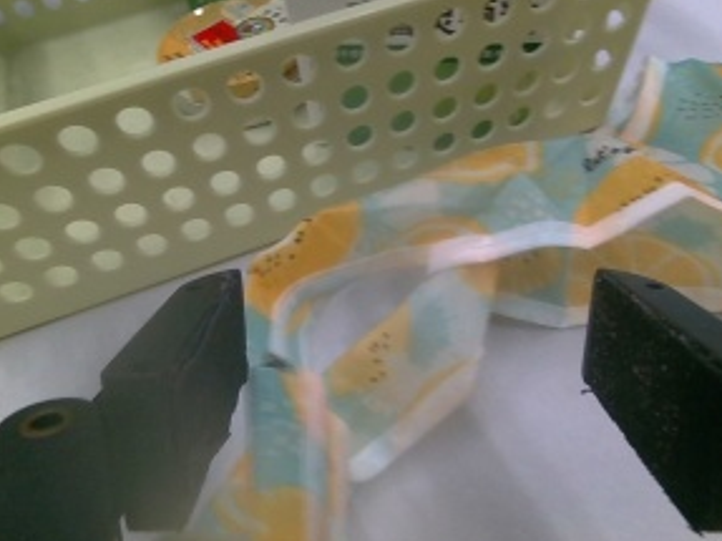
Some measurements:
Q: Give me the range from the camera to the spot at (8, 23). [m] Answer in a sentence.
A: The spot at (8, 23) lies at roughly 0.294m from the camera.
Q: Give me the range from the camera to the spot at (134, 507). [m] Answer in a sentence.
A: The spot at (134, 507) lies at roughly 0.071m from the camera.
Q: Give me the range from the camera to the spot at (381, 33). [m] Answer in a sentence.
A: The spot at (381, 33) lies at roughly 0.148m from the camera.
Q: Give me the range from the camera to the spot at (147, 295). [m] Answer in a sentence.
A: The spot at (147, 295) lies at roughly 0.198m from the camera.
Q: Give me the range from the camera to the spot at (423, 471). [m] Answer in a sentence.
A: The spot at (423, 471) lies at roughly 0.153m from the camera.
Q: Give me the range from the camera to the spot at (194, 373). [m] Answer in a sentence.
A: The spot at (194, 373) lies at roughly 0.077m from the camera.
